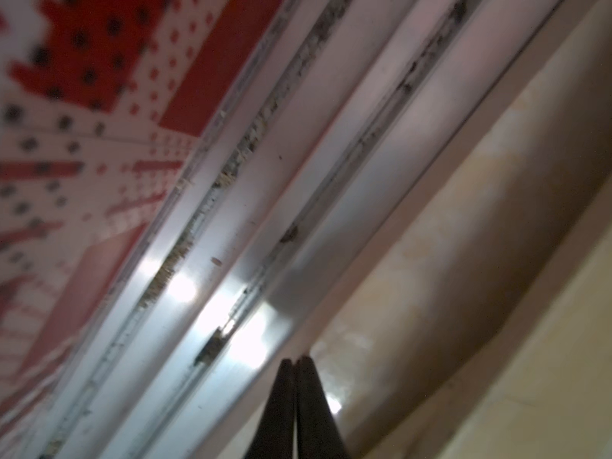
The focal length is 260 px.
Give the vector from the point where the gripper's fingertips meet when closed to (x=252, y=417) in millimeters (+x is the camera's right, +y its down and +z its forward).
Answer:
(-17, 20, 5)

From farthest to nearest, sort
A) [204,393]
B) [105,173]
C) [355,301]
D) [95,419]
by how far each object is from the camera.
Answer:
[95,419]
[204,393]
[355,301]
[105,173]

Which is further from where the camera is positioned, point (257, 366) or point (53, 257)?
point (257, 366)

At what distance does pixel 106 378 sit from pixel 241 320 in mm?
106

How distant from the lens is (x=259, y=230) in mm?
102

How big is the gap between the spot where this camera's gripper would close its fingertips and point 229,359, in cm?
3.4

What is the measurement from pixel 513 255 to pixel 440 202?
0.03 m

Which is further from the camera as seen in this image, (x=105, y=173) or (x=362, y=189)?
(x=362, y=189)

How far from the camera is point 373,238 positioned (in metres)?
0.10

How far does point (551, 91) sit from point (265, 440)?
0.12m

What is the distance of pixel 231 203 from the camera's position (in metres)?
0.13

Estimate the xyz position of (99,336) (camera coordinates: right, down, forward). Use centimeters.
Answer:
(-11.9, 5.7, 14.3)

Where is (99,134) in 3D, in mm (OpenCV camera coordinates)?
(-49, -21, 59)

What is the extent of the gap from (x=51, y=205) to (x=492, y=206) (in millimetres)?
124

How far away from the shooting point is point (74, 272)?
0.292 ft

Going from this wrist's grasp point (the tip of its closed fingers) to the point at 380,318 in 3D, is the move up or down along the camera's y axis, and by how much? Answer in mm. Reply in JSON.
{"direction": "up", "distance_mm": 20}

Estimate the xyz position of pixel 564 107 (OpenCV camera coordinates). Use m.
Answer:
(0.078, -0.034, 0.081)

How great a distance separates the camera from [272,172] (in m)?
0.12

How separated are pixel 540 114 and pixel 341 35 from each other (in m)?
0.08

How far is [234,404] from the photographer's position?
11.5 cm

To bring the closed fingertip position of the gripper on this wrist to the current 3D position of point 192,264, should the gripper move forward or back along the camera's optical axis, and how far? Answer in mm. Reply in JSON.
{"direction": "forward", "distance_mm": 38}

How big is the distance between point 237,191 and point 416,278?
8.7cm

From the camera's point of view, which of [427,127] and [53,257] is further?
[427,127]

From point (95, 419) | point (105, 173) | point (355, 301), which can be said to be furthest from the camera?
point (95, 419)

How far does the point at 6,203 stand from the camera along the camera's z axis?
4.7 cm

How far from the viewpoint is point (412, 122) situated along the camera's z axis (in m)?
0.09

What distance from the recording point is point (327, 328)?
9.4cm
